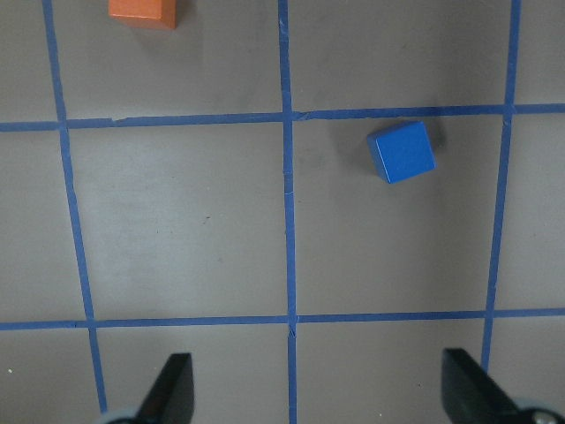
* **measured depth of the blue block:** 40.0 cm
* **gripper opening for the blue block:** 5.6 cm
